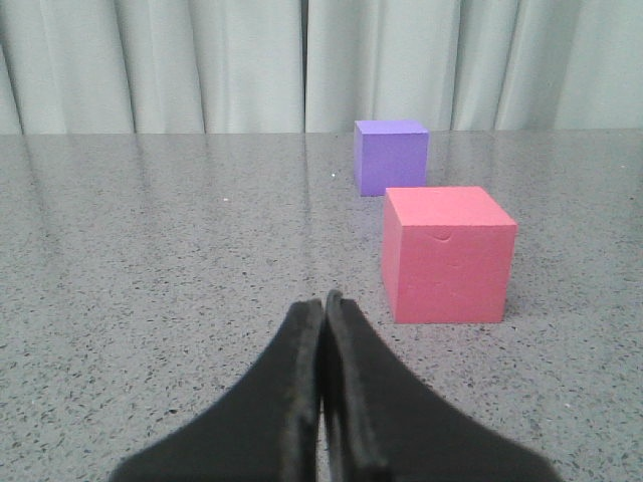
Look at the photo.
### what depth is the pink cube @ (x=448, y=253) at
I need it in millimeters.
Depth: 256 mm.

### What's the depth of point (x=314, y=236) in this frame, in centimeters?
Estimated at 38.0 cm.

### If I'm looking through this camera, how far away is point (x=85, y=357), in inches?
Its depth is about 9.8 in.

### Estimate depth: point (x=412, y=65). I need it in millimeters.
Maybe 677 mm.

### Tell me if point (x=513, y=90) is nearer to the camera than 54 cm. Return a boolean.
false

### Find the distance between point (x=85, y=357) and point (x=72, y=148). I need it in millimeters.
Close to 462 mm.

